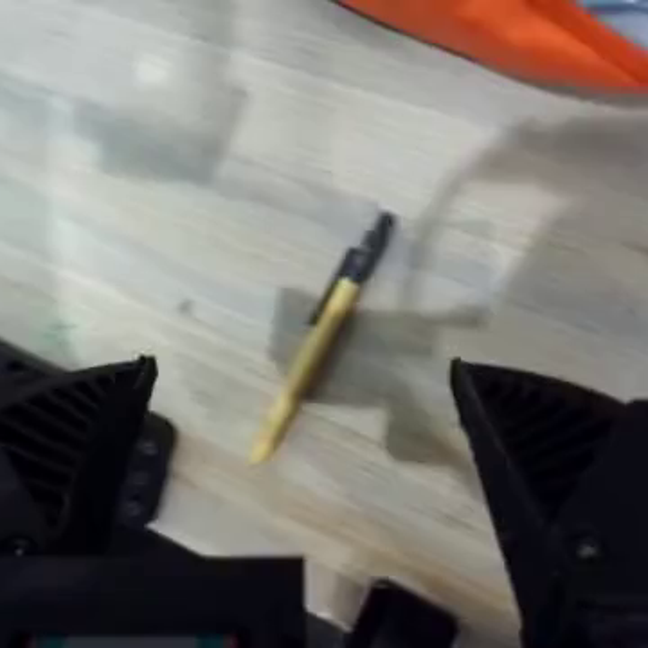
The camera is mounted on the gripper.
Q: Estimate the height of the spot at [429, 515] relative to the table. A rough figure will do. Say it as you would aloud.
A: Zero centimetres.
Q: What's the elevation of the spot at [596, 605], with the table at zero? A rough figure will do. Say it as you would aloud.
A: Twenty-two centimetres.
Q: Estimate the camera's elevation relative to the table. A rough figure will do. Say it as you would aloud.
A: Thirty centimetres.
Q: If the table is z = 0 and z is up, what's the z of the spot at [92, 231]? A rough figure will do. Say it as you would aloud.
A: Zero centimetres.
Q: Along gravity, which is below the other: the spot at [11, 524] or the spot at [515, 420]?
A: The spot at [515, 420].
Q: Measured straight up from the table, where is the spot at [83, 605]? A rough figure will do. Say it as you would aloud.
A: Twenty-five centimetres.
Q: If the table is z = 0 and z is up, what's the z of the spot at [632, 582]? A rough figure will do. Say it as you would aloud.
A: Twenty-two centimetres.
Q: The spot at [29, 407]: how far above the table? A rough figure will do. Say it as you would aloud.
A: Twenty-one centimetres.
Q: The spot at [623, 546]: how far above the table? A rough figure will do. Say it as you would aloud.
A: Twenty-one centimetres.
